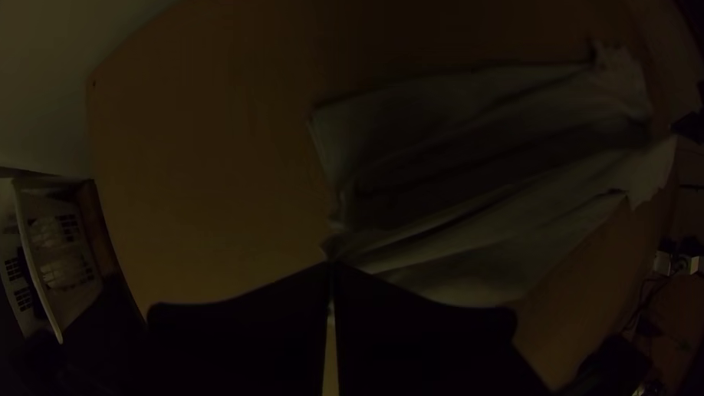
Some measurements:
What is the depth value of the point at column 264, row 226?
22.5 cm

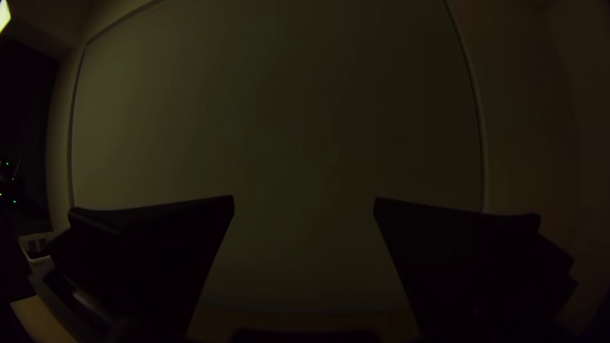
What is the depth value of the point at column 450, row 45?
55.4 cm

